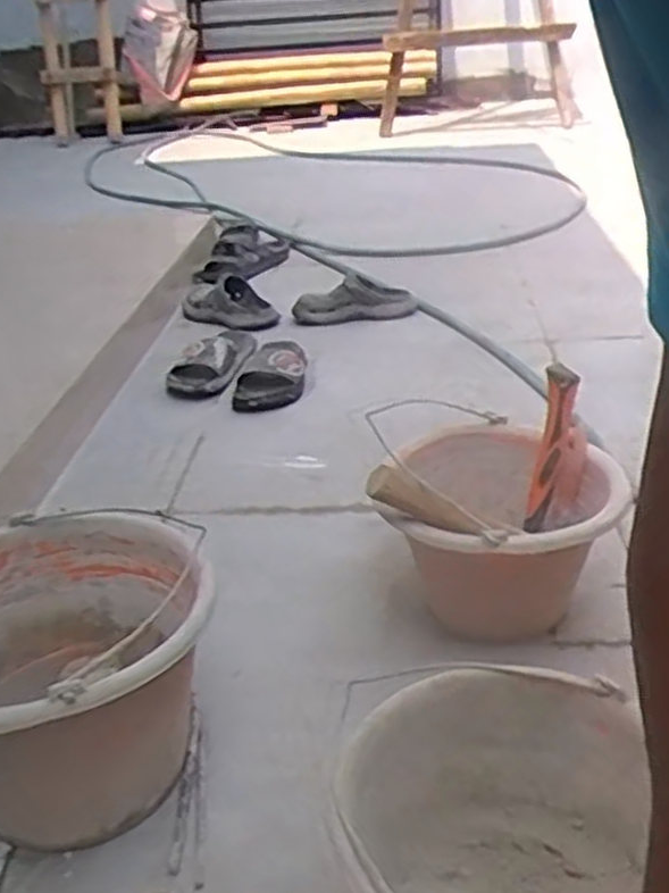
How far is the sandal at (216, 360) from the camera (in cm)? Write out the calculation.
Edges: (236, 330), (184, 399)
Actual size ~ 16.1 cm
Size in the image = sqrt((236 - 184)**2 + (399 - 330)**2) = 86 px
Focal length ~ 890 px
Distance = focal length * actual size / size in the image = 890 * 16.1 / 86 = 166.6 cm
